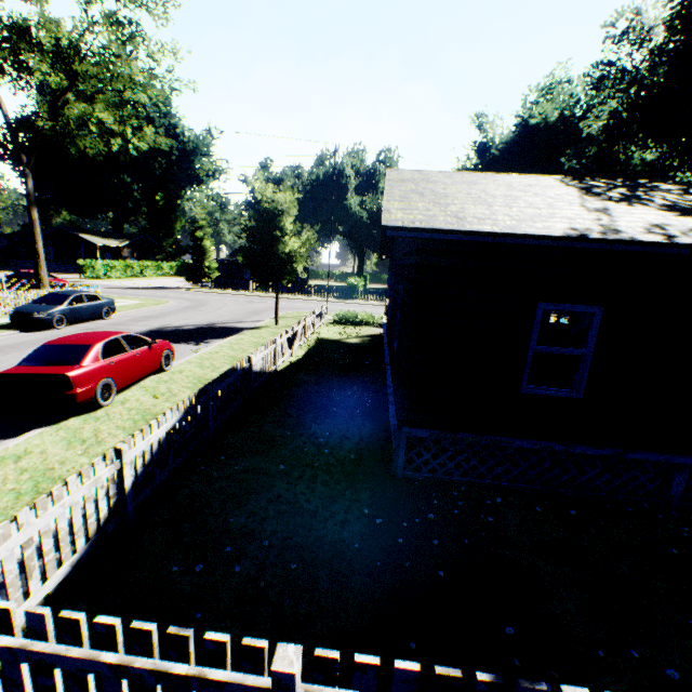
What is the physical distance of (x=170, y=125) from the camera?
191ft

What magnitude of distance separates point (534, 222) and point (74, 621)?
6.22m

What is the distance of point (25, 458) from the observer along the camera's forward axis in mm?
6328

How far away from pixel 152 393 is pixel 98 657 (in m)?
8.39

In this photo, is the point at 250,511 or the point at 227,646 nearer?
the point at 227,646

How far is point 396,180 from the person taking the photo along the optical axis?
27.0ft

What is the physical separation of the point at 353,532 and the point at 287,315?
826 inches

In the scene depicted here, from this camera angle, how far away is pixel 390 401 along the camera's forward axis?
25.1ft

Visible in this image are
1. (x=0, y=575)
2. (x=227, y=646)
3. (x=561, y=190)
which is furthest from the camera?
(x=561, y=190)

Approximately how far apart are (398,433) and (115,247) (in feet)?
214

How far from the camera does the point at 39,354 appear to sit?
8.24 meters

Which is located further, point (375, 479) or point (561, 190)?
point (561, 190)

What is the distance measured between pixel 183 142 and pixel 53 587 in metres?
73.3

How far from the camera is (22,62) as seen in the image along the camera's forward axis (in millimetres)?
20719

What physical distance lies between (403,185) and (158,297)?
2924 centimetres

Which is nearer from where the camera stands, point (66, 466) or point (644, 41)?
point (66, 466)

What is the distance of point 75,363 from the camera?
8031 mm

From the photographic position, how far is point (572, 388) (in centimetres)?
970

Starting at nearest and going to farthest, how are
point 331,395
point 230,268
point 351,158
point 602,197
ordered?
point 602,197 < point 331,395 < point 230,268 < point 351,158

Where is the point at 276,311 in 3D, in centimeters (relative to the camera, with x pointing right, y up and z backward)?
(-415, 203, -2059)

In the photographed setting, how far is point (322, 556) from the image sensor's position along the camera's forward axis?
4.79 meters

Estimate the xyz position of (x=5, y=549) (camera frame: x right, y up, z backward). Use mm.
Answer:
(-3273, -1962, -3330)

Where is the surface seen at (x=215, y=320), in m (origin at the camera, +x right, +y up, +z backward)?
(-8.16, 1.59, -21.67)
